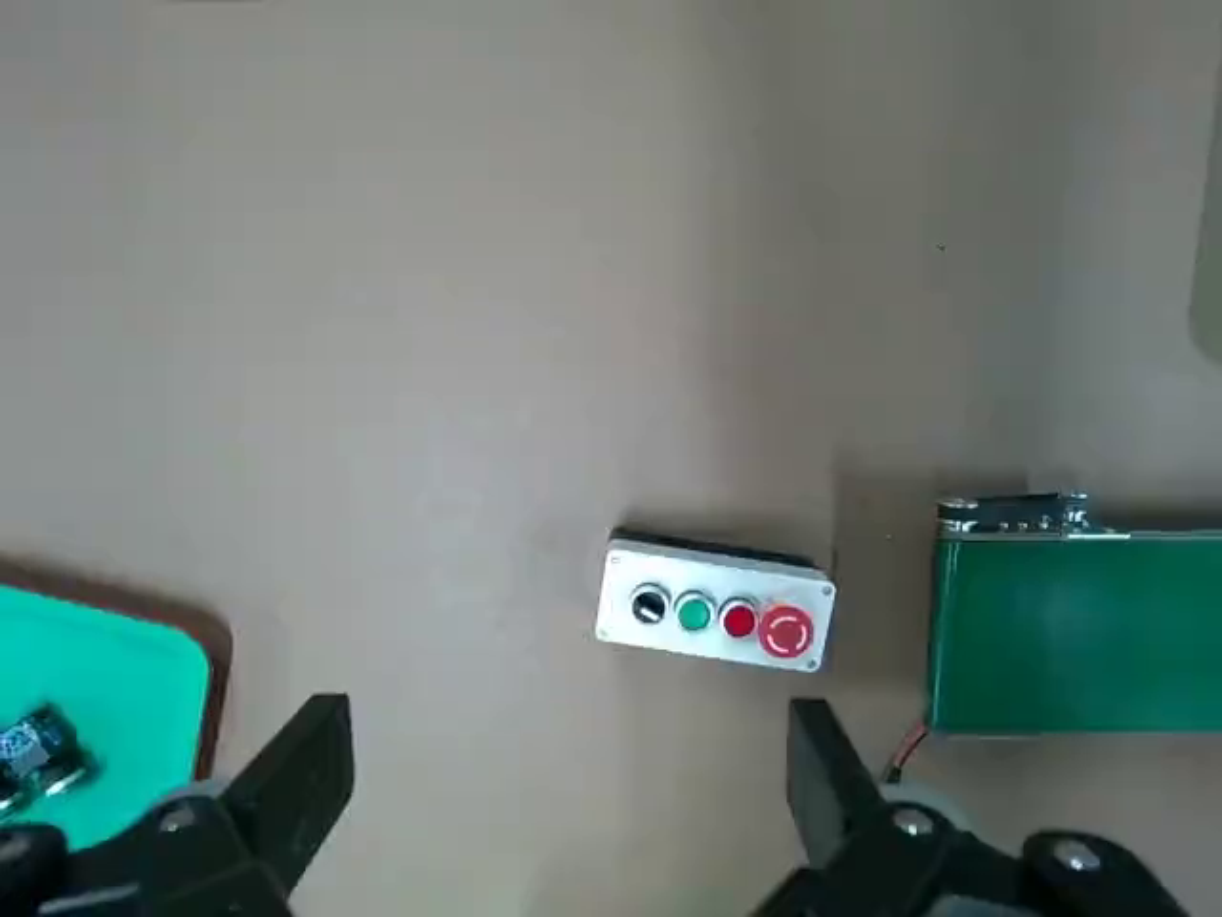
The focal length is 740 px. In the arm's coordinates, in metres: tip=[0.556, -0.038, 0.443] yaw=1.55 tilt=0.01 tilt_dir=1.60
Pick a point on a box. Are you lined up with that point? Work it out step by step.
Box: at (713, 612)
Spot straight below the gripper: (608, 462)
Error right in the image ~ 0.077 m
Error up in the image ~ -0.101 m
Image right, in the arm's axes = (cos(yaw), sin(yaw)) = (cos(1.55), sin(1.55)) = (0.021, 1.000)
Image up, in the arm's axes = (-sin(yaw), cos(yaw)) = (-1.000, 0.021)
Move = error right * image right + error up * image up = 0.077 * (0.021, 1.000) + (-0.101) * (-1.000, 0.021) = (0.103, 0.075) m
Goal = tip + move = (0.556, -0.038) + (0.103, 0.075) = (0.659, 0.037) m
Distance to move = sqrt(0.103**2 + 0.075**2) = 0.127 m
Lined up (within 0.02 m)? 0.127 >= 0.02, so no
